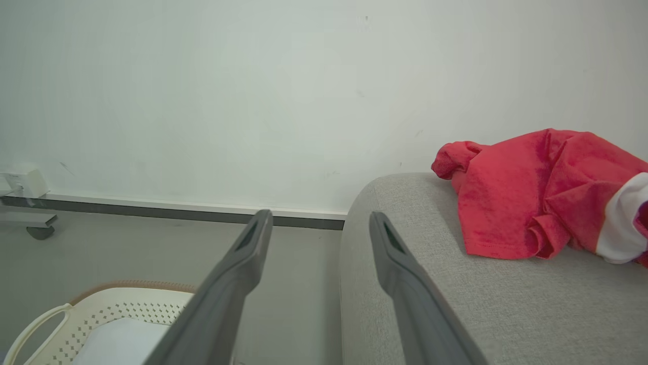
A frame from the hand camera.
Q: How much distance separates the camera from the clothing at 532,192, in centimeters?
A: 27.1 centimeters
Q: Which is at a greater distance from the camera, the spot at pixel 208,41 or the spot at pixel 347,245?
A: The spot at pixel 208,41
Q: How far from the camera would you say the spot at pixel 183,113 is, in centimeters?
A: 65.6 centimeters
